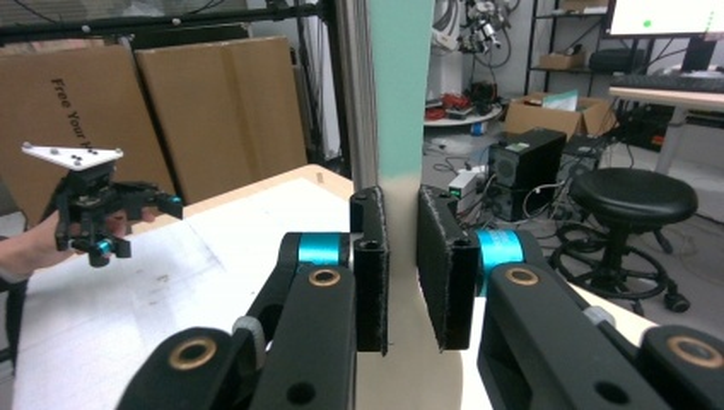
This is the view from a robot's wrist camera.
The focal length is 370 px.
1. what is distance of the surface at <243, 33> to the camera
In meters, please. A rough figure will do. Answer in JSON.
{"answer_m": 2.1}
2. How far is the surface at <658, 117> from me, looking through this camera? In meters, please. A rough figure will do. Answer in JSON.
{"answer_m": 2.2}
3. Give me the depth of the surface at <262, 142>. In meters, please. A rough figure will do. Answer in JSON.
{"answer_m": 2.1}
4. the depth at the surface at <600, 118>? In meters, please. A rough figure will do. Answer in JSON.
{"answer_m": 2.3}
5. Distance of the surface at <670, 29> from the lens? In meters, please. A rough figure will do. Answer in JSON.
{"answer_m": 1.3}
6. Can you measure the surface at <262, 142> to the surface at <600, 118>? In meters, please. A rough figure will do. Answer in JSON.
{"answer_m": 2.1}
